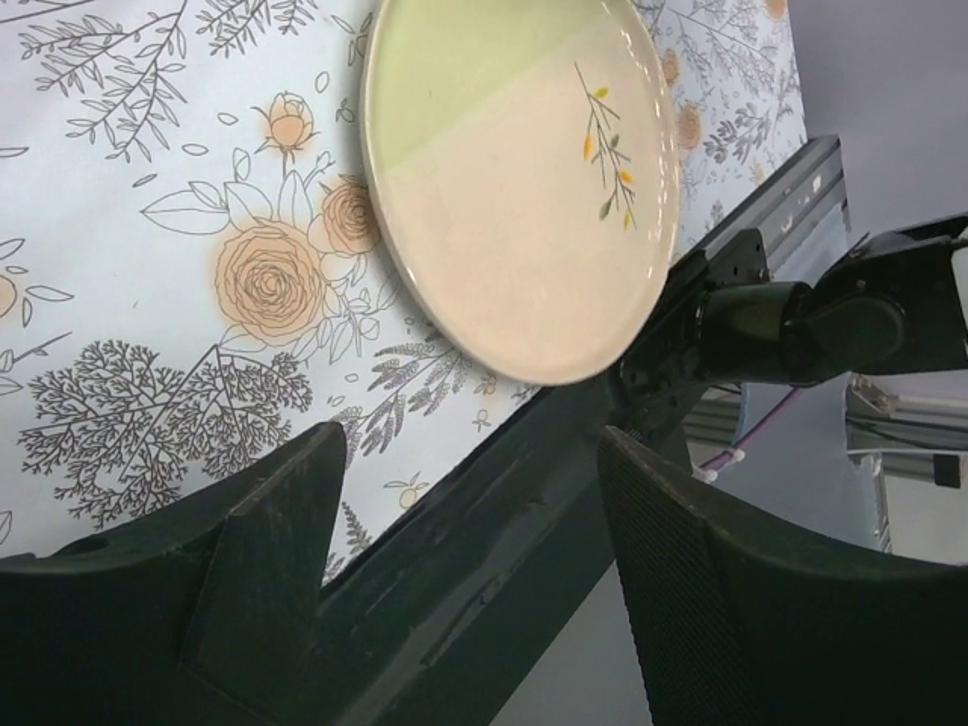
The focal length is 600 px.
- Is the cream plate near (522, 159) on the gripper's line, within 1.9 inches?
- yes
- how far ahead of the gripper tips is the cream plate along its axis
I need it in inches. Use a full sentence.
- Along the tool axis, the cream plate sits beyond the tool tip by 6.7 inches.
